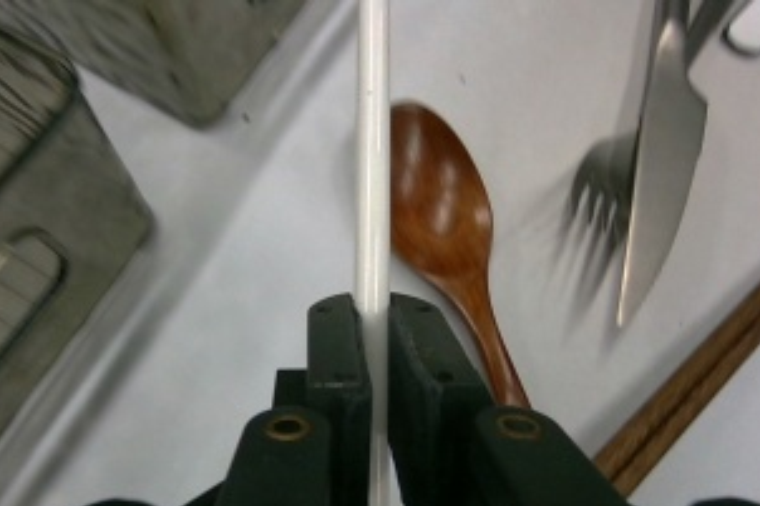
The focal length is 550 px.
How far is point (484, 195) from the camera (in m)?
0.19
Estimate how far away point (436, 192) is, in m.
0.19
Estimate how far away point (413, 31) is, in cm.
22.2
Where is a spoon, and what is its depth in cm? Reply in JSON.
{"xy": [441, 207], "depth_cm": 18.9}
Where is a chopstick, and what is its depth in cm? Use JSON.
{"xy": [625, 459], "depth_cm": 16.8}
